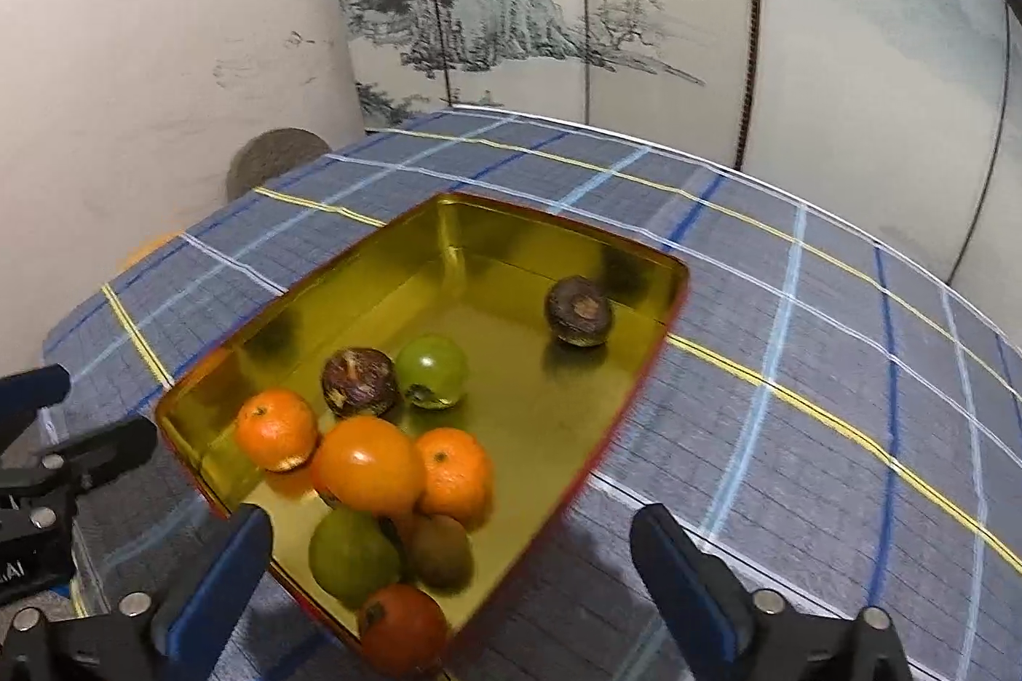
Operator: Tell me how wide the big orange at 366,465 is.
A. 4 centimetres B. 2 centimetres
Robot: A
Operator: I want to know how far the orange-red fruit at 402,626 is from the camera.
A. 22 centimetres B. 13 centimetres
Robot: B
